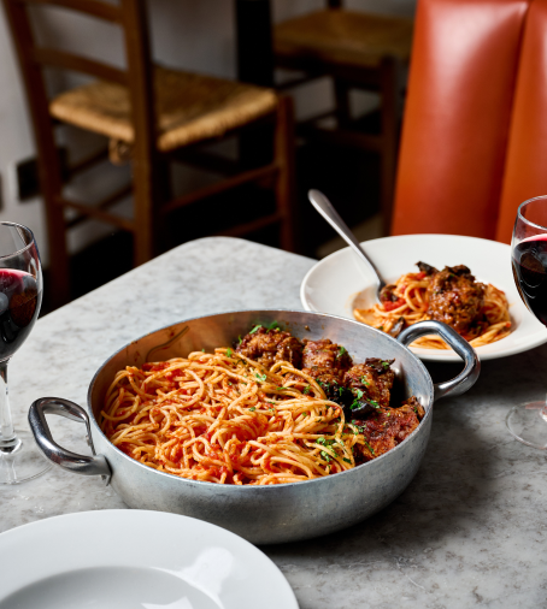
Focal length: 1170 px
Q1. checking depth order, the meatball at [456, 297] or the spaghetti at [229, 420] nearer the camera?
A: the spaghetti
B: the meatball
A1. A

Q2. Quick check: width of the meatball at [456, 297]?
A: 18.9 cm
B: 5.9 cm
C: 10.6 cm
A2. B

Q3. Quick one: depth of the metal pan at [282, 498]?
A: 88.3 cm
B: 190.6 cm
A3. A

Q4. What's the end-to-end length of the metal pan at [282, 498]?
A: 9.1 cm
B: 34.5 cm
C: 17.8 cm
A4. B

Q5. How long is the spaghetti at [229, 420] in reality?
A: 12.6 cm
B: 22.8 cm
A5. B

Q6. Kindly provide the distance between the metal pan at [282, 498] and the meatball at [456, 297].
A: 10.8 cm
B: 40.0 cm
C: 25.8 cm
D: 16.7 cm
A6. B

